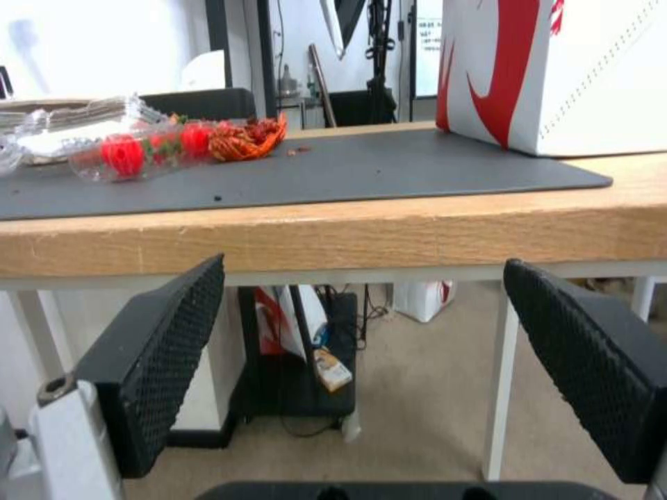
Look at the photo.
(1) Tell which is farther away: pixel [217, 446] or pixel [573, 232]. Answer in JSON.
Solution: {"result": "pixel [217, 446]"}
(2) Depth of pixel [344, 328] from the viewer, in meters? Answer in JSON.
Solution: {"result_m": 1.40}
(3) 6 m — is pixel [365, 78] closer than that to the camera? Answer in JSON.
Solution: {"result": true}
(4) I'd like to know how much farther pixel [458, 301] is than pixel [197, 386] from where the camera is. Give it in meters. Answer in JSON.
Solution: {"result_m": 0.69}
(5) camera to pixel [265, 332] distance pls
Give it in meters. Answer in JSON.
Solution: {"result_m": 1.22}
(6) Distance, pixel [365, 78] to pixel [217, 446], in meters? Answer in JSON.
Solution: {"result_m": 2.10}
